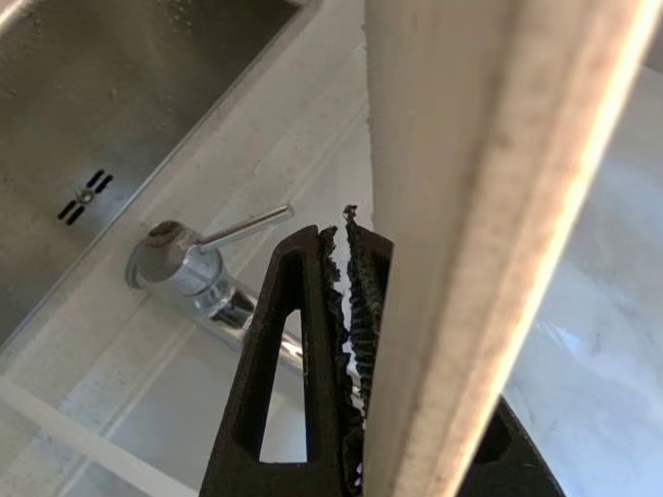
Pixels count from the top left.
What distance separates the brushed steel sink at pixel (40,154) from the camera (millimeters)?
519

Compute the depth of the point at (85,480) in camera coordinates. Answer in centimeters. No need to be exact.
51

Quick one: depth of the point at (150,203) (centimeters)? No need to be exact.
50

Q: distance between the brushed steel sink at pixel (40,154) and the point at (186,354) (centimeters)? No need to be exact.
19

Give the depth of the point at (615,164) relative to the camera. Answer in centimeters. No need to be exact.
64

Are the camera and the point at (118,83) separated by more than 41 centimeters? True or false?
True.

